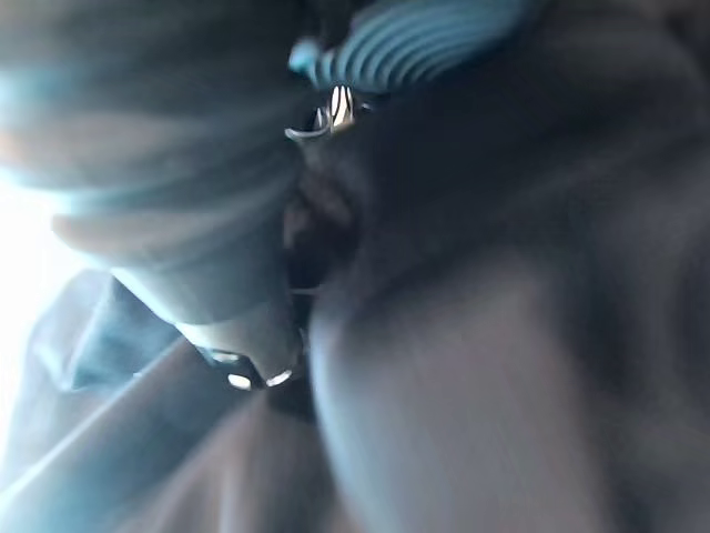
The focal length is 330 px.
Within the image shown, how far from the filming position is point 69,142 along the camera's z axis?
0.312 feet

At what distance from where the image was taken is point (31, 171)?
0.099m

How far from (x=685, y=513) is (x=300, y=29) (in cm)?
21.4

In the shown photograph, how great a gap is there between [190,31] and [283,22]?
0.030 meters

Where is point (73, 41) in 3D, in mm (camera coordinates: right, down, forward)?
(-66, -57, 79)

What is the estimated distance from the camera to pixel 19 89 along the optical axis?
0.083 meters

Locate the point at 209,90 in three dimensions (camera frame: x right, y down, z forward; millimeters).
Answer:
(-41, -56, 100)

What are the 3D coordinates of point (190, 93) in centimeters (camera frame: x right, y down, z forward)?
(-4.6, -5.4, 9.8)

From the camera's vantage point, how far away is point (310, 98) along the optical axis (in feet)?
0.404

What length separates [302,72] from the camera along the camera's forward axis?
11.9cm

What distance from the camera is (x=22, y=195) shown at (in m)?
0.108

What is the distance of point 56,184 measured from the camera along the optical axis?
103 mm

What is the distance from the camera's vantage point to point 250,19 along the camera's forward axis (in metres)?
0.097

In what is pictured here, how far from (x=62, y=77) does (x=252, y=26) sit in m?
0.052

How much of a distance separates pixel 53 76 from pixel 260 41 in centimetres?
5.6

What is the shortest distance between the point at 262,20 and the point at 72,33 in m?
0.049

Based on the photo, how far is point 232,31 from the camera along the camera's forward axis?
9.5cm
